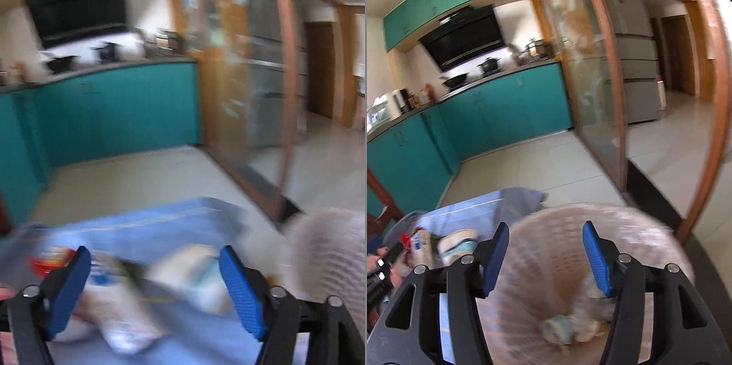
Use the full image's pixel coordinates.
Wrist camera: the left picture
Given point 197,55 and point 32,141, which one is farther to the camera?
point 197,55

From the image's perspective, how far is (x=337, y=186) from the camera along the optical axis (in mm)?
1323

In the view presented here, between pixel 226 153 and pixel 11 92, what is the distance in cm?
144.6

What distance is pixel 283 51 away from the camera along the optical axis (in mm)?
674

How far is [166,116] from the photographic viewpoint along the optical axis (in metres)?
1.685

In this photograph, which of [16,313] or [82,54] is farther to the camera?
[82,54]

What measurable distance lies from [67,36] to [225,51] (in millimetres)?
1432

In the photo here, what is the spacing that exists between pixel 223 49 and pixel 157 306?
135.6cm

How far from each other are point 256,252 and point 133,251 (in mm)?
693

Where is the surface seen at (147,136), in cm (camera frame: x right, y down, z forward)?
(-27.7, -38.2, 172.0)

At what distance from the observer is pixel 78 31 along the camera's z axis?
143.6cm

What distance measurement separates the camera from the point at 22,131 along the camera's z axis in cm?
104.7

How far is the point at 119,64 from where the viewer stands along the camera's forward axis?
4.576 ft

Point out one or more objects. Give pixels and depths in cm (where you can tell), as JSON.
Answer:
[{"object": "red wrapper", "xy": [48, 261], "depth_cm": 25.3}, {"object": "white wrapper", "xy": [124, 319], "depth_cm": 17.8}, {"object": "pale mesh basket", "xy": [356, 284]}]

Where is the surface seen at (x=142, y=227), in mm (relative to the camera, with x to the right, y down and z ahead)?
(-67, 76, 355)

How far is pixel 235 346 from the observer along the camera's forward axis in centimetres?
17.0

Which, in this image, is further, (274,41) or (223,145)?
(223,145)

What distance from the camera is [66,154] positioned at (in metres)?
1.567
